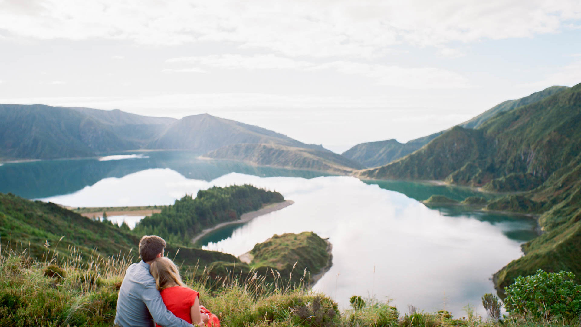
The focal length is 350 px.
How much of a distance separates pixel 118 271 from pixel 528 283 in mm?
15014

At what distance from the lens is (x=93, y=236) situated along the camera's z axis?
29969 mm

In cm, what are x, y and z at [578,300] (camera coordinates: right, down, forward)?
(933, 445, 1124)

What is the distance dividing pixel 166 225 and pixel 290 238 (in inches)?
878

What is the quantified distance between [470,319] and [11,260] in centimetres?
1104

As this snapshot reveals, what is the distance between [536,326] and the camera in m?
7.11

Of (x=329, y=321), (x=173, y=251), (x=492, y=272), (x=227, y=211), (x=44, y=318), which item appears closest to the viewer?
(x=44, y=318)

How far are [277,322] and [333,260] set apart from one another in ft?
154

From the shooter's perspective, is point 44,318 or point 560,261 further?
point 560,261

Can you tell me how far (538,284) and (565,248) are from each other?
3929cm

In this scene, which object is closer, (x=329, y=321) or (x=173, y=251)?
(x=329, y=321)

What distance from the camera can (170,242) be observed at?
47719 mm

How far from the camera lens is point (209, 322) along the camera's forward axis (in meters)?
5.98

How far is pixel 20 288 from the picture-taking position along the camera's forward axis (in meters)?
6.81

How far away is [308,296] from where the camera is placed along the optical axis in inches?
316

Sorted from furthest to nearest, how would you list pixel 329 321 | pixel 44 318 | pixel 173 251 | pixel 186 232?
pixel 186 232 > pixel 173 251 > pixel 329 321 > pixel 44 318

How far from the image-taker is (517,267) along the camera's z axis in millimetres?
42875

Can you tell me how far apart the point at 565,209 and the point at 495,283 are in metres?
45.9

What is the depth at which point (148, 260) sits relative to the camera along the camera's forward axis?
17.8 feet

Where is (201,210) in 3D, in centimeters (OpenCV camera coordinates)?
(-1848, 972, 7162)

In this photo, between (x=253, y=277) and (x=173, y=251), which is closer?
(x=253, y=277)

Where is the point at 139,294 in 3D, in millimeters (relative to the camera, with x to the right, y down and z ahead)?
(-2277, 1984, 5242)

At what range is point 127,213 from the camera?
7819 cm
